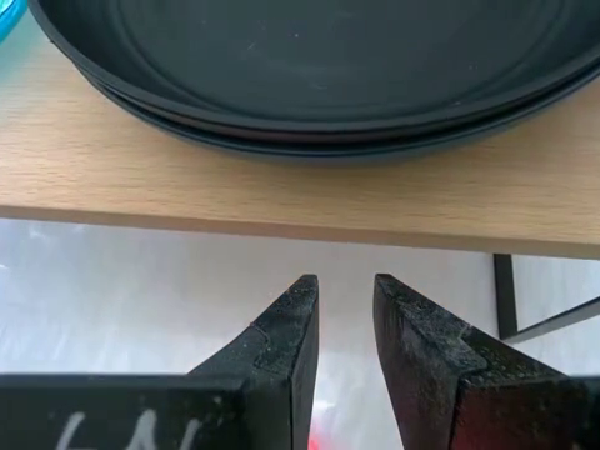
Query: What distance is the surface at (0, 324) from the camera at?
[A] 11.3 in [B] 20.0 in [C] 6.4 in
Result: A
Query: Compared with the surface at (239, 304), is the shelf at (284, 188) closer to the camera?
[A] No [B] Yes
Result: B
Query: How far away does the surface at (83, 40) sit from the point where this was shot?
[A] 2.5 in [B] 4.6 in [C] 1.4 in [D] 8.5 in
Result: B
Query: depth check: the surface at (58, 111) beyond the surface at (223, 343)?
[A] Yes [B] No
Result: B
